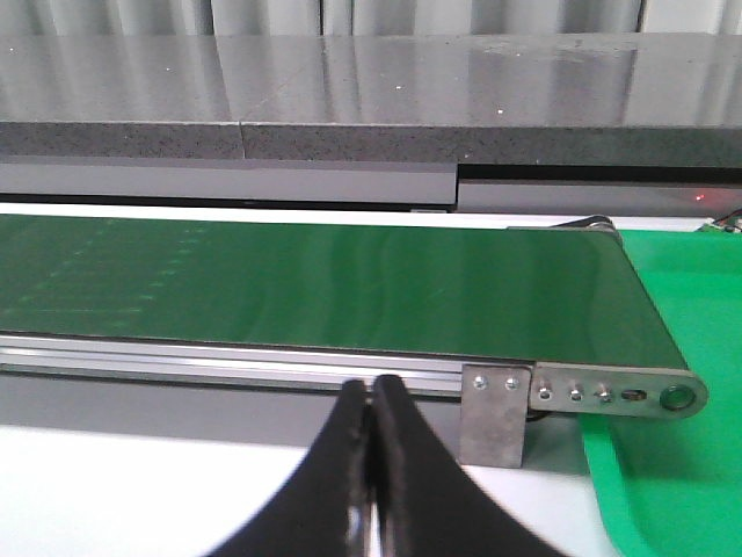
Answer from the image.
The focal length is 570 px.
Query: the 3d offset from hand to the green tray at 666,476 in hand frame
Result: Head 15.3cm right, 13.9cm down and 14.8cm forward.
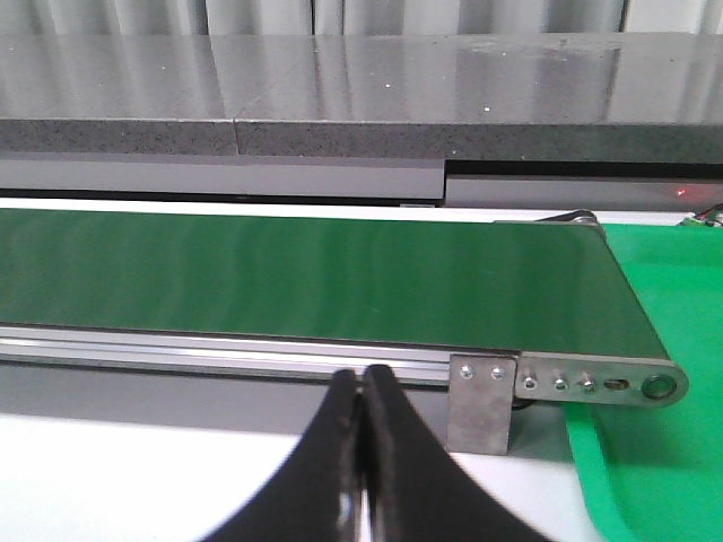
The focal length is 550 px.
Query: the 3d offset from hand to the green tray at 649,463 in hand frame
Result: Head 15.3cm right, 13.9cm down and 14.8cm forward.
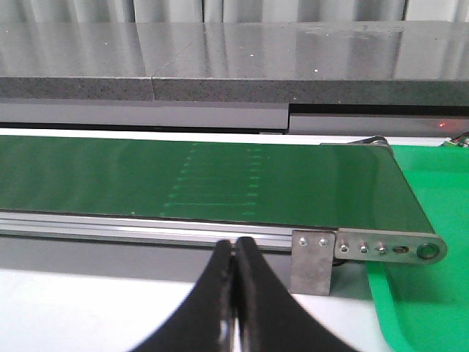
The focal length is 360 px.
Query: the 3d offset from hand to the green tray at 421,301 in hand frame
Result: Head 15.3cm right, 13.9cm down and 14.8cm forward.
